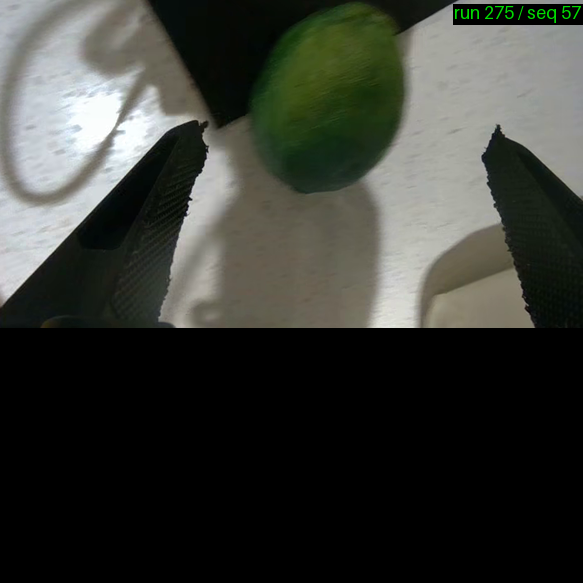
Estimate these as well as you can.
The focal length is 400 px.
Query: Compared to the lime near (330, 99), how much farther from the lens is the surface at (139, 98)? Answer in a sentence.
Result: The surface at (139, 98) sits deeper in the scene than the lime near (330, 99), by 2.2cm.
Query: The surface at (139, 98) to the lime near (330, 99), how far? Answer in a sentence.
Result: The segment joining the surface at (139, 98) and the lime near (330, 99) has a length of 8.0cm.
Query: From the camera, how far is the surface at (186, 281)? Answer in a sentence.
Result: In camera coordinates, the surface at (186, 281) has a depth of 21.1cm.
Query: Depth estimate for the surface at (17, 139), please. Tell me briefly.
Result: The surface at (17, 139) appears at a camera distance of 15.8cm.
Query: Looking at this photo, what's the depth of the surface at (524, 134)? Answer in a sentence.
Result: From the look of it, the surface at (524, 134) is 25.0cm from the camera.
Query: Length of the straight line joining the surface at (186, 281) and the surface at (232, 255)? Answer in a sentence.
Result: A straight line from the surface at (186, 281) to the surface at (232, 255) would be 2.7cm long.
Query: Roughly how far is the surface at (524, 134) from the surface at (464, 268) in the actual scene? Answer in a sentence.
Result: distance from the surface at (524, 134) to the surface at (464, 268) is roughly 10.4cm
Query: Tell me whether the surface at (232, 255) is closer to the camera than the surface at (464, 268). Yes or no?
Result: yes
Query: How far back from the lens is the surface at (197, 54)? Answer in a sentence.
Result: The camera's distance to the surface at (197, 54) comes out to 16.5cm.
